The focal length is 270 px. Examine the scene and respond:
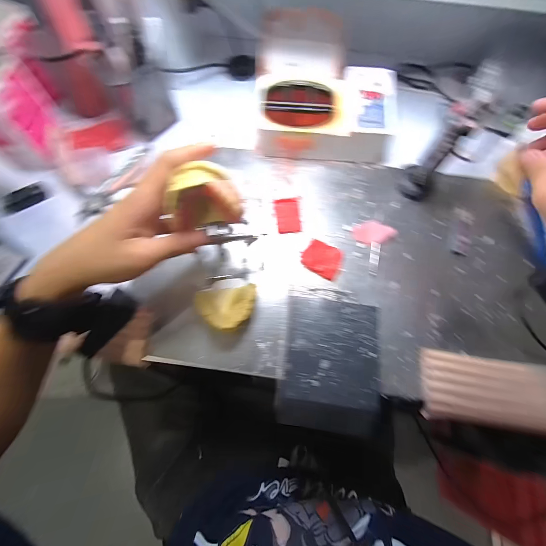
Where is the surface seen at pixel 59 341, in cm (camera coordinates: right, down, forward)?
(-20.4, 6.5, 25.4)

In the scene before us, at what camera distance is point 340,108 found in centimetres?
37.9

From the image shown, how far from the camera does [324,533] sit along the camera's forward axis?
281mm

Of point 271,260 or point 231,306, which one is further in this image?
point 271,260

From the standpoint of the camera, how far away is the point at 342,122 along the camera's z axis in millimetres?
373

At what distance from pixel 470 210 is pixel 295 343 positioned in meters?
0.335

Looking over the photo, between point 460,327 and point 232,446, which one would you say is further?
point 232,446

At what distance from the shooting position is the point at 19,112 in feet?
1.132

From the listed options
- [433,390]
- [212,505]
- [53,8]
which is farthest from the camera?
[212,505]

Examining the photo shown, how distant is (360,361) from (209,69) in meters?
0.524

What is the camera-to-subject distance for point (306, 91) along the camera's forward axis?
15.62 inches

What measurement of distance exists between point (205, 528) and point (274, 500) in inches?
5.17

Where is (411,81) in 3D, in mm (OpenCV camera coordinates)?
(242, -335, 467)

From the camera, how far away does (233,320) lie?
0.963ft

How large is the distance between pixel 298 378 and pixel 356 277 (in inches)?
6.59

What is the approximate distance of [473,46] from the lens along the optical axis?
466mm

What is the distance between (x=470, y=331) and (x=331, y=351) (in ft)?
0.709

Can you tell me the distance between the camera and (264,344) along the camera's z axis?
0.320 metres

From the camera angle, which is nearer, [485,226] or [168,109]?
[485,226]

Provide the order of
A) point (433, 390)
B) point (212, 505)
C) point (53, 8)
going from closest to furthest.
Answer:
point (433, 390) → point (53, 8) → point (212, 505)

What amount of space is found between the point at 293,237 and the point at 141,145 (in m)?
0.285

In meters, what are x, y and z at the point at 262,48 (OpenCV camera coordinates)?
(-0.017, -0.356, 0.424)

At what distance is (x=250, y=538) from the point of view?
0.905ft
